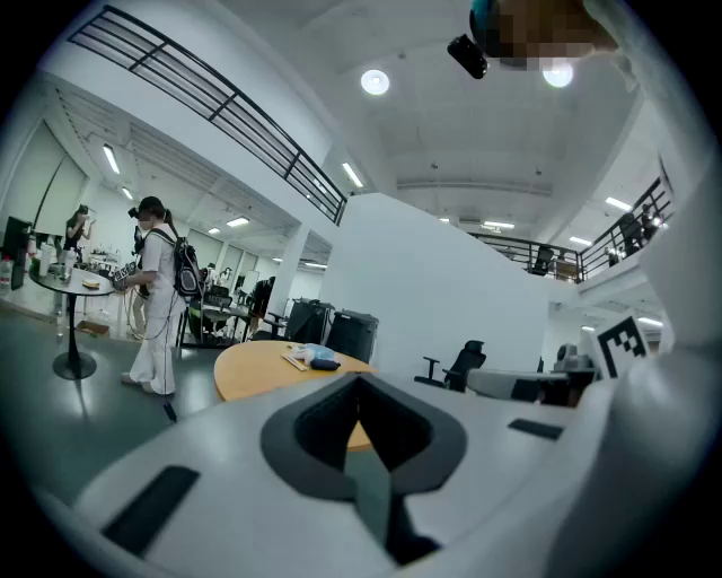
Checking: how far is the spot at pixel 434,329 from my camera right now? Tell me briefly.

Estimated at 7.5 ft.

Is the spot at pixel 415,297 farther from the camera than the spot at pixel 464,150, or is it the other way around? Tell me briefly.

I think the spot at pixel 464,150.

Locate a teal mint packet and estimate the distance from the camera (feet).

I'd need a view that shows the teal mint packet, and this one doesn't.

